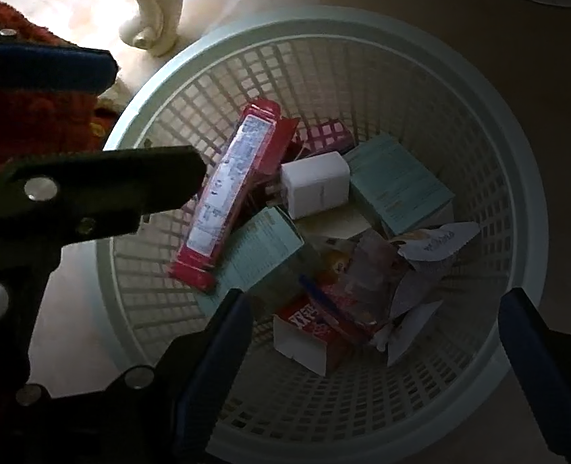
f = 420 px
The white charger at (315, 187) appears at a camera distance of 28 centimetres.
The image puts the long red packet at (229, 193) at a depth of 27 centimetres.
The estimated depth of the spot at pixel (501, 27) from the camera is 41 centimetres.
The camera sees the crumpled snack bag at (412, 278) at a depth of 22 centimetres.
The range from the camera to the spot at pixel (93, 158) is 8 centimetres.
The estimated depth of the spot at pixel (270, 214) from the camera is 29 centimetres.
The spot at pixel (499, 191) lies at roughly 19 centimetres from the camera.
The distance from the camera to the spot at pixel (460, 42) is 43 centimetres.
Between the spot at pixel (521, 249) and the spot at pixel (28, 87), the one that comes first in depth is the spot at pixel (28, 87).
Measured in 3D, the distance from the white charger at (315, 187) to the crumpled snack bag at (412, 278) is 10 centimetres.
